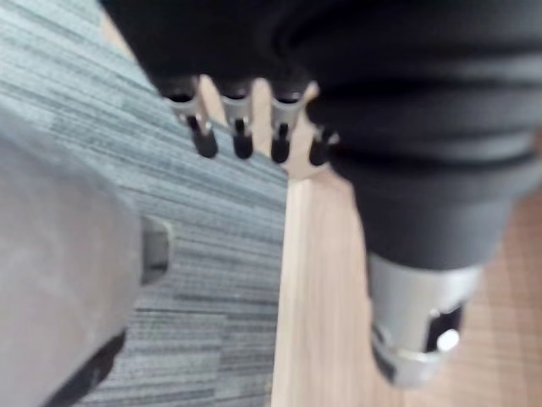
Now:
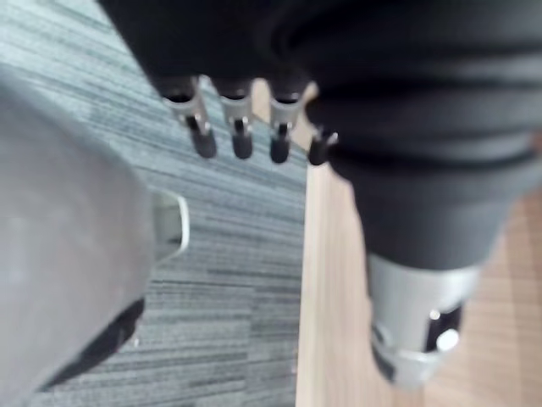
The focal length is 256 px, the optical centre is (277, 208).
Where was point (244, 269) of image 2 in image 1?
[215, 294]
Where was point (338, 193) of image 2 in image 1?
[318, 213]
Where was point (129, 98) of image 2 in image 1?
[97, 109]
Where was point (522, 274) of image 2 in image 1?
[500, 300]
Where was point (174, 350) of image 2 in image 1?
[129, 388]
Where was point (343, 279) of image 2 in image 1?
[321, 305]
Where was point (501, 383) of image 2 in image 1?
out of view
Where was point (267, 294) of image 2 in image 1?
[240, 322]
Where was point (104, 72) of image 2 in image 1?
[72, 81]
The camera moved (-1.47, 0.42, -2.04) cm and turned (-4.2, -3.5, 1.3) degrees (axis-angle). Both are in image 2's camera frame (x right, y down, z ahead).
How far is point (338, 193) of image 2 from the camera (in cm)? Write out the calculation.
Same point in image 1: (318, 213)
Lens distortion: small
Corrected for the turn = (318, 213) rotated by (4.2, 3.5, -1.3) degrees = (334, 193)
Shift in x = 334 - 338 = -4 px, too small to triangulate
Depth by eye ~ 58.8 cm
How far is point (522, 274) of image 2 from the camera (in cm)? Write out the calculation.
Same point in image 1: (500, 300)
Lens distortion: small
Corrected for the turn = (500, 300) rotated by (4.2, 3.5, -1.3) degrees = (525, 279)
Shift in y = 279 - 274 = 5 px, too small to triangulate
Depth by eye ~ 51.2 cm
